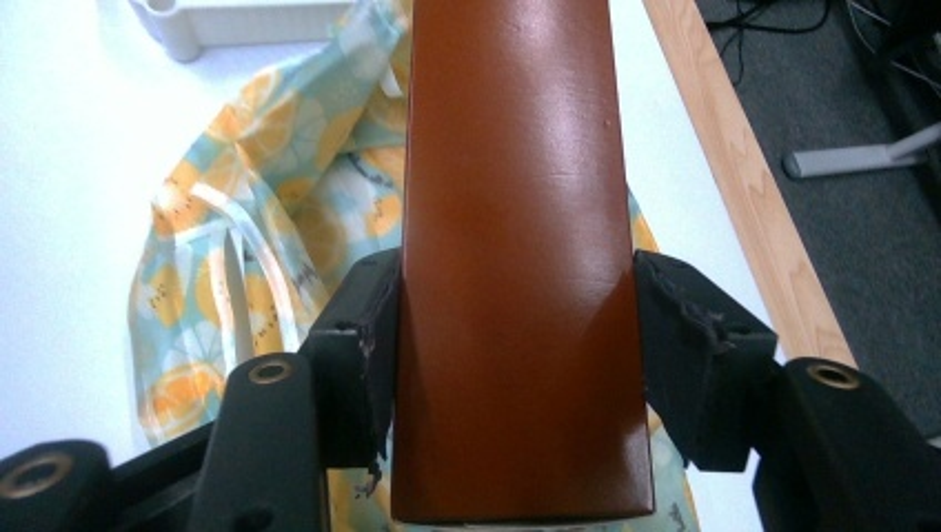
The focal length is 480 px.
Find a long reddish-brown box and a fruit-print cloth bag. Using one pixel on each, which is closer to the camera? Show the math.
Long reddish-brown box: pixel (524, 444), depth ≈ 7.8 cm
Fruit-print cloth bag: pixel (214, 298), depth ≈ 23.3 cm
Comparison: 7.8 < 23.3
Closer to the camera: long reddish-brown box
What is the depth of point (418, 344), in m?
0.082
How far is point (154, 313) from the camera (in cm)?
22.7
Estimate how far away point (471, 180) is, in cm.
9.0
